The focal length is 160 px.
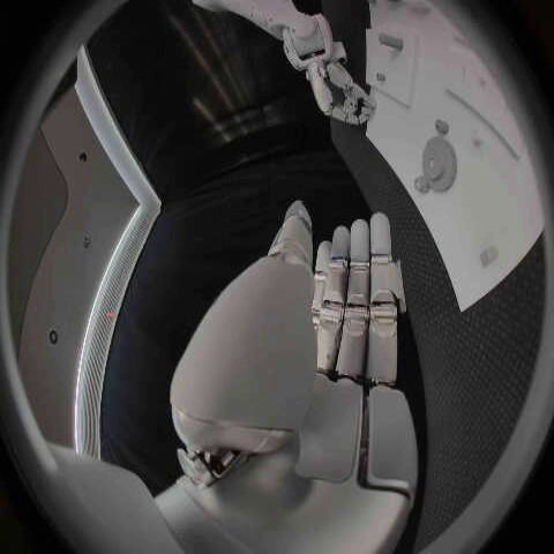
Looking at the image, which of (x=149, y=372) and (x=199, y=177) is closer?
(x=149, y=372)

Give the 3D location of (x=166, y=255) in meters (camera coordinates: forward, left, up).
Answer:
(1.119, 0.944, 0.144)

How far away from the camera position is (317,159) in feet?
3.974

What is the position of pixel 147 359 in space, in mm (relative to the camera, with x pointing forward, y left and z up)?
(742, 845, -421)

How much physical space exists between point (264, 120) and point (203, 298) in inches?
49.34

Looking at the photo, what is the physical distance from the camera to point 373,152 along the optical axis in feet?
0.860

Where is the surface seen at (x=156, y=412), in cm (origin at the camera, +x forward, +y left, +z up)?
(58.5, 68.0, -59.9)

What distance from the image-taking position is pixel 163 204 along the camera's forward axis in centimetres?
156.8

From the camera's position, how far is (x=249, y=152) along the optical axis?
1.325 meters

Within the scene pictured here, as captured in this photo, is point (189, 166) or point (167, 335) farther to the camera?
point (189, 166)

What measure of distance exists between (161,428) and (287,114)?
6.409ft

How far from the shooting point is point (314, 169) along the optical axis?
115.4 cm

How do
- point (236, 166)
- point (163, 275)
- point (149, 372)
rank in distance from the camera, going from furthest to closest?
1. point (236, 166)
2. point (163, 275)
3. point (149, 372)

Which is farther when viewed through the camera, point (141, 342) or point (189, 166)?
point (189, 166)

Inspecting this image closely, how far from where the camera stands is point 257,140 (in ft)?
4.064

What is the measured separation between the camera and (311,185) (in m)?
1.063

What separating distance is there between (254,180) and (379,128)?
3.929 feet

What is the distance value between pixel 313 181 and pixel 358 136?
2.724ft

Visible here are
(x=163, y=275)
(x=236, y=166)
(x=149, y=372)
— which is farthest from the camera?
(x=236, y=166)

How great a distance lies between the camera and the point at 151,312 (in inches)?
35.35

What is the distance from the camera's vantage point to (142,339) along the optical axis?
815 mm

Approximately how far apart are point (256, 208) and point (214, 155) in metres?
0.781

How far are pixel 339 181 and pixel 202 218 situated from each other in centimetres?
110.5
